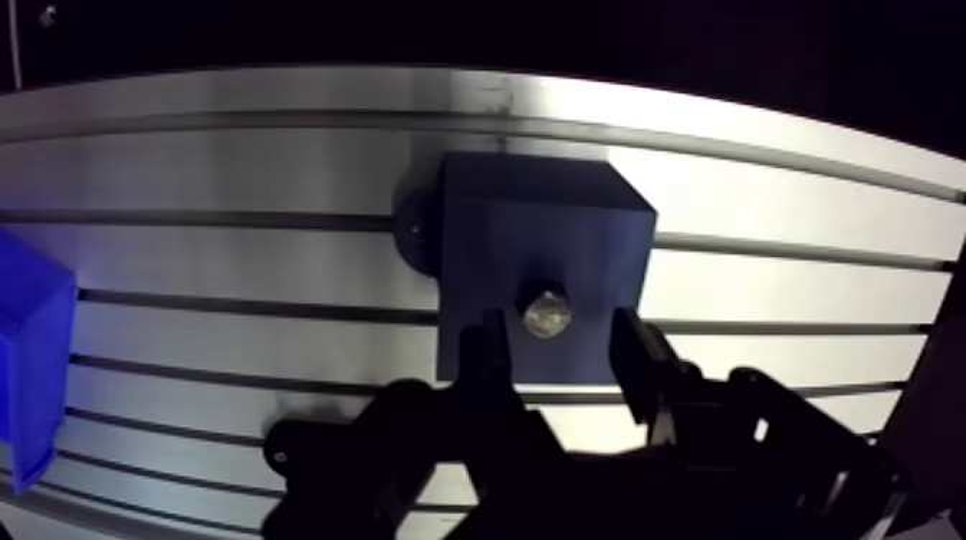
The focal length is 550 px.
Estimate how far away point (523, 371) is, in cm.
20.6
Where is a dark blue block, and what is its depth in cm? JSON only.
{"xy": [548, 220], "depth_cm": 18.3}
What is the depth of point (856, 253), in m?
0.272
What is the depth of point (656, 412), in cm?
13.4
